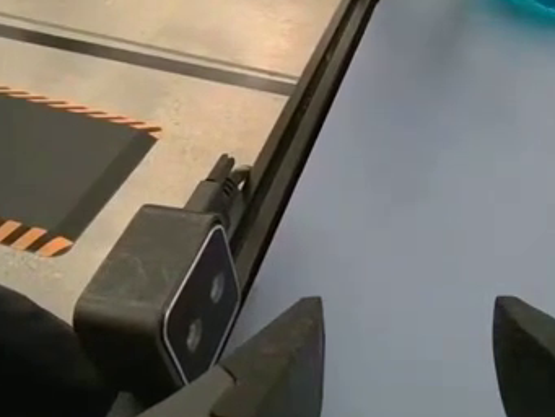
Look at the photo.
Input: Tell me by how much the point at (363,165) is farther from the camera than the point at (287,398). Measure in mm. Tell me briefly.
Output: 198 mm more distance.
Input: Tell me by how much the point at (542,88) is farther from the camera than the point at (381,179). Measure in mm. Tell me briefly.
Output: 51 mm more distance.
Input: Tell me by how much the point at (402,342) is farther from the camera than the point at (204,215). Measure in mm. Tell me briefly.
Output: 27 mm more distance.
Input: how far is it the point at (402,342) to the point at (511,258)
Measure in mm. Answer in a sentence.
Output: It comes to 67 mm.
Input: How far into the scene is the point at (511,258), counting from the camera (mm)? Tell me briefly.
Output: 220 mm or so.
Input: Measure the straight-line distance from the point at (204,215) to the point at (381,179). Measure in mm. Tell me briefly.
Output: About 117 mm, straight-line.
